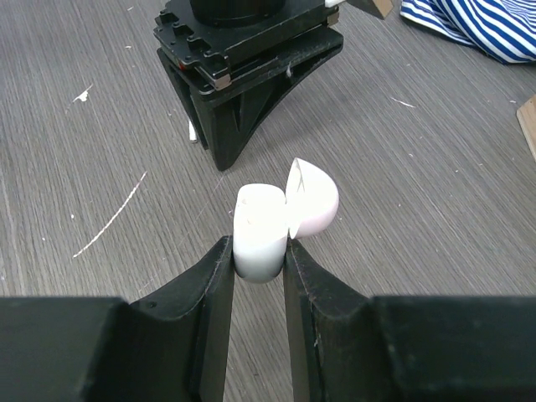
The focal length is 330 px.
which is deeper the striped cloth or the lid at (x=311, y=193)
the striped cloth
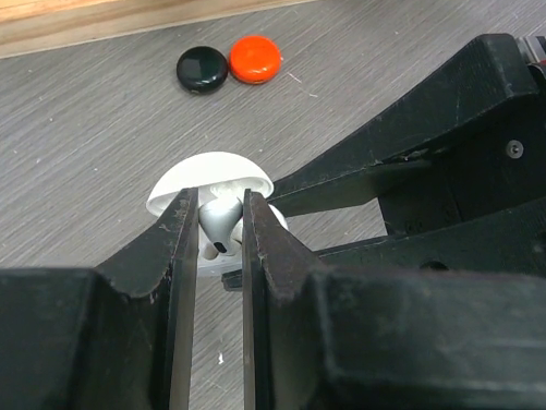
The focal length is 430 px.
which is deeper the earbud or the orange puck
the orange puck
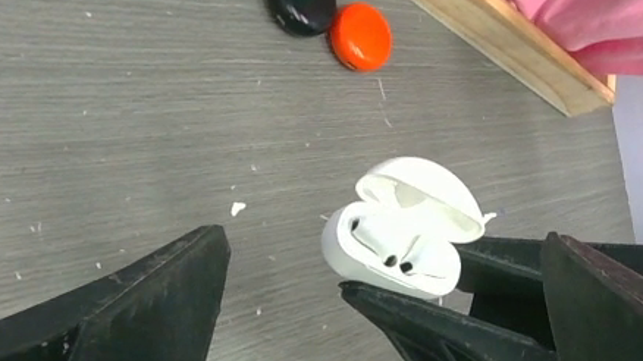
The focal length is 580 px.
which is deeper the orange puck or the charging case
the orange puck
